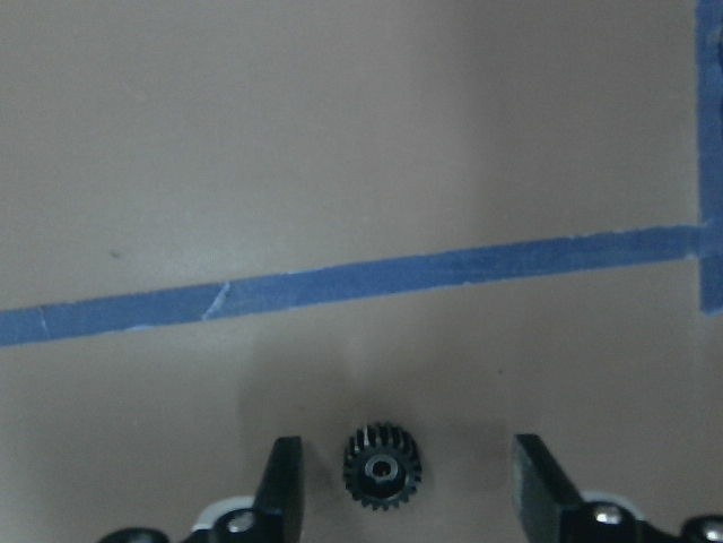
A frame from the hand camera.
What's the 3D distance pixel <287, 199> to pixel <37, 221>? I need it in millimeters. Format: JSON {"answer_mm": 67}
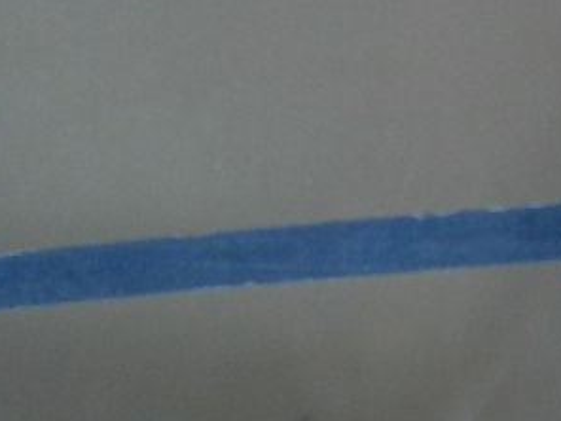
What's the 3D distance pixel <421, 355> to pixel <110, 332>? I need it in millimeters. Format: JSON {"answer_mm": 55}
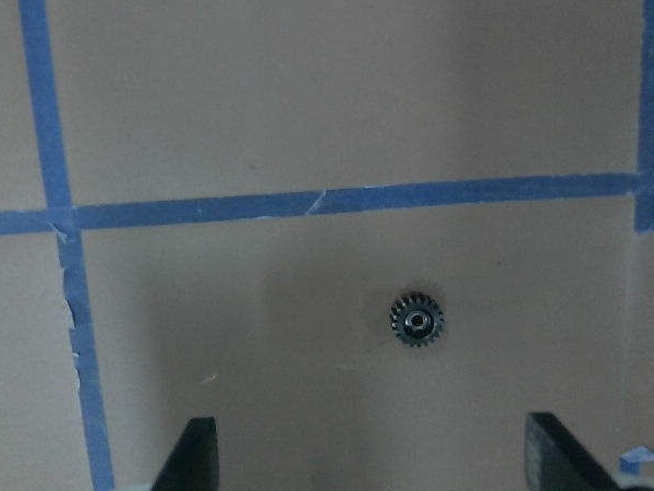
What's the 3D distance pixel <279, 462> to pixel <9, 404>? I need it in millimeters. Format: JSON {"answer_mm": 121}
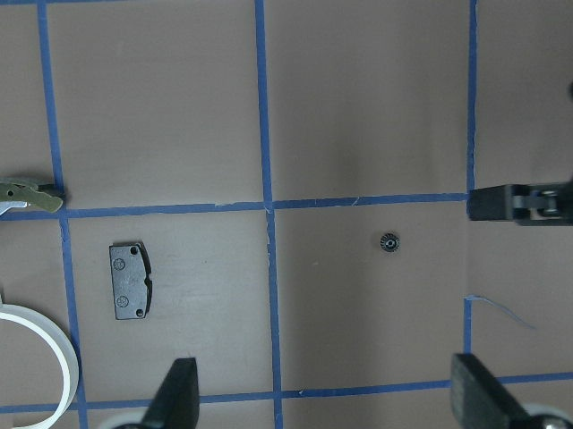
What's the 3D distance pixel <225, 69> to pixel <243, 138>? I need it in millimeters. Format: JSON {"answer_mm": 79}
